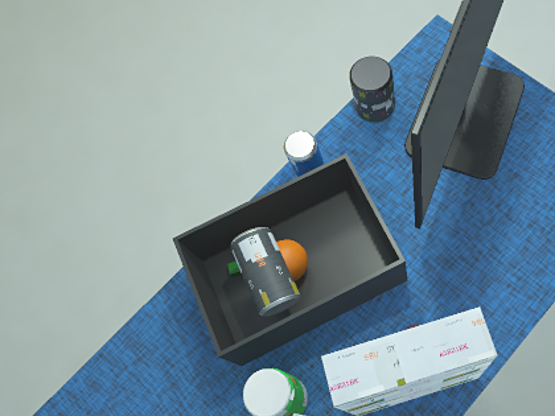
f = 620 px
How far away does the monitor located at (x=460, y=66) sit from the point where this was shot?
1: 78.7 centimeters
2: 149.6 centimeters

1: 78.7 centimeters

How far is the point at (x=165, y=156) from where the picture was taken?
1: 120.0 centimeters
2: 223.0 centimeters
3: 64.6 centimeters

2: 223.0 centimeters

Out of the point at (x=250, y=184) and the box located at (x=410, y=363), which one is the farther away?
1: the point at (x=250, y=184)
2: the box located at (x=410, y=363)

1: the point at (x=250, y=184)

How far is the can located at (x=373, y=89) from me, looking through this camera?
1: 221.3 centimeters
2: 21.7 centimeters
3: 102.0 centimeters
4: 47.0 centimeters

3: 102.0 centimeters

